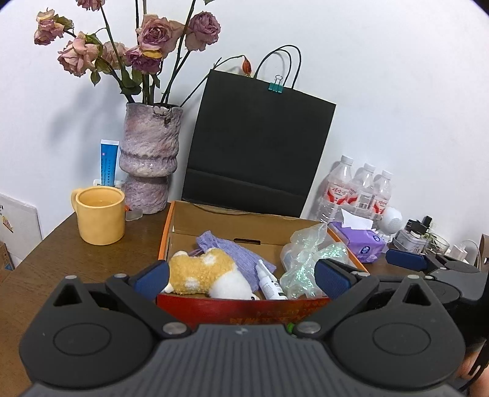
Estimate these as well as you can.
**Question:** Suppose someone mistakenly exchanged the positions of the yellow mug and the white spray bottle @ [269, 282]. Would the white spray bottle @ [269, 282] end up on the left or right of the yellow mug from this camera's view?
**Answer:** Left

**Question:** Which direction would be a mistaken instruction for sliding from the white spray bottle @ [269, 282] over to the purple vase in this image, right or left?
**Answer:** Right

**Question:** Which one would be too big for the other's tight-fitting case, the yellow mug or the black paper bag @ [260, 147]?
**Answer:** The black paper bag

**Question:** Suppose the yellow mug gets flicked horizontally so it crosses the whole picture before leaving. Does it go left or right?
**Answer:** Right

